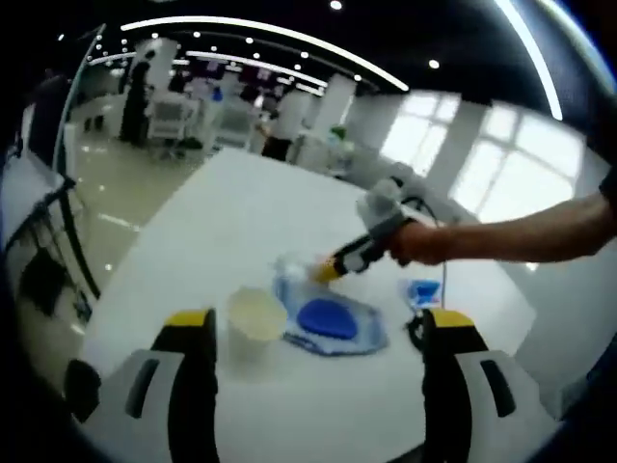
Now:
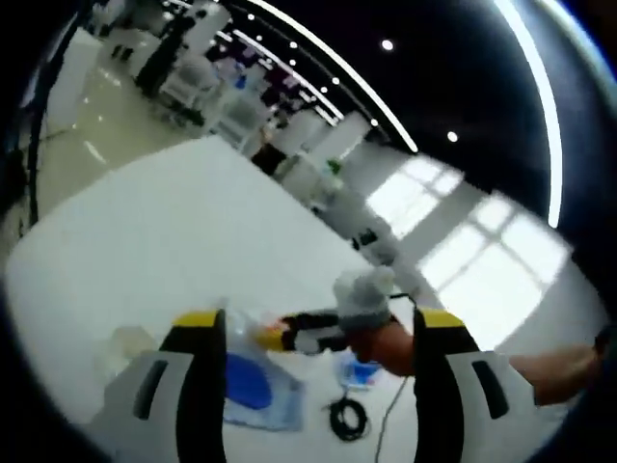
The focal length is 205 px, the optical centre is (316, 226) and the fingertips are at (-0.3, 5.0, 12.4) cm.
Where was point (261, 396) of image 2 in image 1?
[348, 326]
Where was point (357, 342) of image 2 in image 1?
[390, 247]
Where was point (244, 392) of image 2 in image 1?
[333, 325]
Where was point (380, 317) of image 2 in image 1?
[397, 219]
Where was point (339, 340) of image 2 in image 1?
[375, 248]
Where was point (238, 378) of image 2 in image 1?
[322, 316]
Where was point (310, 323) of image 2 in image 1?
[353, 248]
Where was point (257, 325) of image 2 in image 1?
[314, 266]
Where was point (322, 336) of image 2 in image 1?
[362, 250]
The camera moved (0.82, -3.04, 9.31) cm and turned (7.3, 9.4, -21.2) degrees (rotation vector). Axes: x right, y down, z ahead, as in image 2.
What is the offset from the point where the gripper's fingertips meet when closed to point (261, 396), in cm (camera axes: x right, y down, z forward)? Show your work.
Same point in image 1: (348, 326)
Lens distortion: too large to triangulate
Depth ~ 20.3 cm
Right of the camera ~ -7.6 cm
Down from the camera ~ 23.7 cm
Offset = (right, down, depth) - fingertips = (-7.6, 23.7, 20.3) - (-0.3, 5.0, 12.4) = (-7.3, 18.7, 7.9) cm
Between the fingers? no
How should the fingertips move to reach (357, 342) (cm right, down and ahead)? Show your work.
Same point in image 1: (390, 247)
Lens distortion: too large to triangulate
Depth ~ 23.1 cm
Right of the camera ~ 5.3 cm
Down from the camera ~ 15.1 cm
Offset = (right, down, depth) - fingertips = (5.3, 15.1, 23.1) - (-0.3, 5.0, 12.4) = (5.6, 10.1, 10.7) cm
Between the fingers? no
